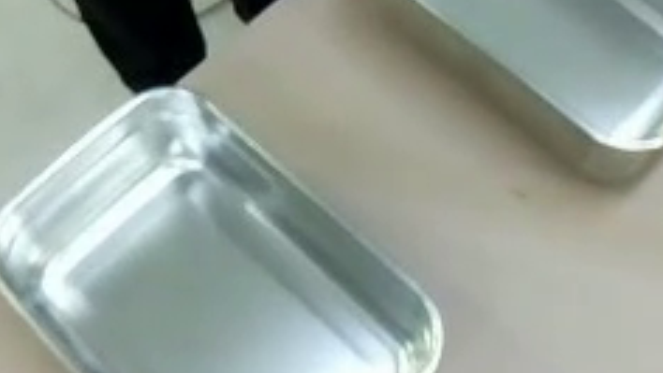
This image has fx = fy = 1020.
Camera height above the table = 17.9 inches
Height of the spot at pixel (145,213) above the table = 0.0 inches
